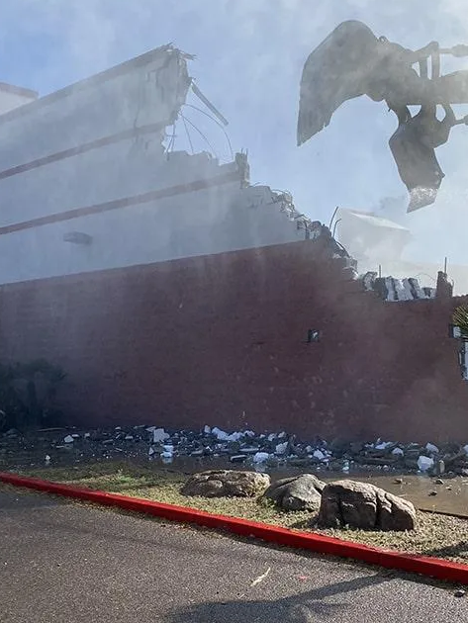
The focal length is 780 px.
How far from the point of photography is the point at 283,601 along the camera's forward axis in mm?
4798

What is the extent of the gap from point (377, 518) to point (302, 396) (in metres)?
5.68

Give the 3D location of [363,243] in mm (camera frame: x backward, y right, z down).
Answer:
(-33519, 5578, -2916)

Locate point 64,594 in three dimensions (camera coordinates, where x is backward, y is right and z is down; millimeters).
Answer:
(-4985, -1060, 1780)

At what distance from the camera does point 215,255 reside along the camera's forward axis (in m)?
13.9

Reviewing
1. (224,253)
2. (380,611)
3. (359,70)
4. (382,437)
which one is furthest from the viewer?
(224,253)

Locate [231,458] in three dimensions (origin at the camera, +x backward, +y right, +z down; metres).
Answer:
(-11.64, -0.04, 2.17)

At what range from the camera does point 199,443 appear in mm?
13037

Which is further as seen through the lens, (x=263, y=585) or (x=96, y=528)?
(x=96, y=528)

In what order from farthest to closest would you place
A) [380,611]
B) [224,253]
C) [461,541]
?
1. [224,253]
2. [461,541]
3. [380,611]

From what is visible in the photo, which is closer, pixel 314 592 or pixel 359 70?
pixel 314 592

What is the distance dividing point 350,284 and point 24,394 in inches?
295

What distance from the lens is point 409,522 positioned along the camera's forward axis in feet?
22.1

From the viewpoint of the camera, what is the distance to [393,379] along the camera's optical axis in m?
11.3

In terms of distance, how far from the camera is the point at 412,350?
1116 cm

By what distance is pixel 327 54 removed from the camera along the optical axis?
341 inches

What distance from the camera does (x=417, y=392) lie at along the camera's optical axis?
1106 cm

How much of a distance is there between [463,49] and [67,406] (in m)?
11.3

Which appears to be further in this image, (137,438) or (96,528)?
(137,438)

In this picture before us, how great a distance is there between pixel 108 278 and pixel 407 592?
39.2 feet

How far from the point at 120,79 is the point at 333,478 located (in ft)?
34.7

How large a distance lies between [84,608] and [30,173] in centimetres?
1635

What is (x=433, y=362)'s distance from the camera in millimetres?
10944
